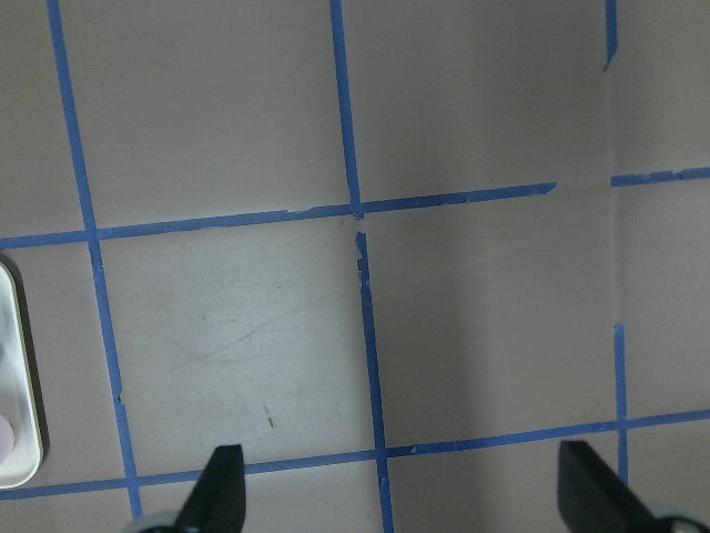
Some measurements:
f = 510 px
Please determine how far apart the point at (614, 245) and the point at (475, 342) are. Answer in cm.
15.9
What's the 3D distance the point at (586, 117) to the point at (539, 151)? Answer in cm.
5.2
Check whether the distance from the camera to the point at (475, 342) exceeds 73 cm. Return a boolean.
false
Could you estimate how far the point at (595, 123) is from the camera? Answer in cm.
47.1
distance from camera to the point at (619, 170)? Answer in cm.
47.7
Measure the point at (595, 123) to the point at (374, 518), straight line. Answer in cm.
43.3
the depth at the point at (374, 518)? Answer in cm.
51.3
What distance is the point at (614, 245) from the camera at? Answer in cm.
48.7
